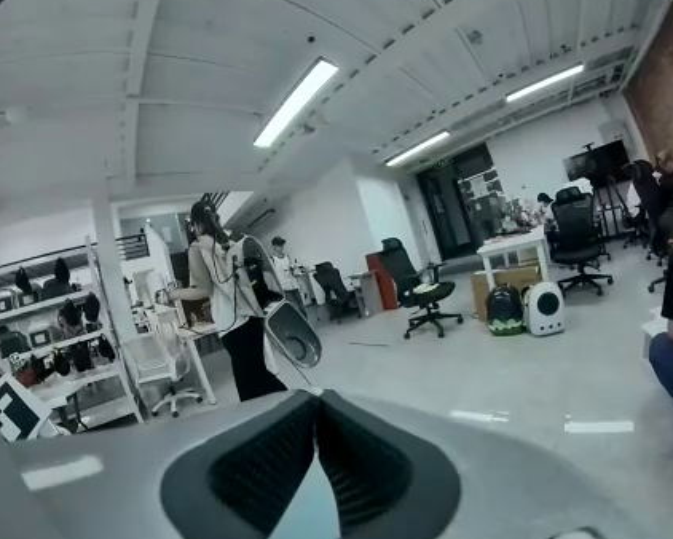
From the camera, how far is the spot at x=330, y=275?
3.83 m
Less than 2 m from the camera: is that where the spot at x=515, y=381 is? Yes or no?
yes
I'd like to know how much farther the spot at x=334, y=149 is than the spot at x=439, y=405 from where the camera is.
2.36 m
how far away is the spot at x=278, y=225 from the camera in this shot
5.19 m
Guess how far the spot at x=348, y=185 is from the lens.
4.06 m
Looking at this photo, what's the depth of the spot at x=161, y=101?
1.52 m
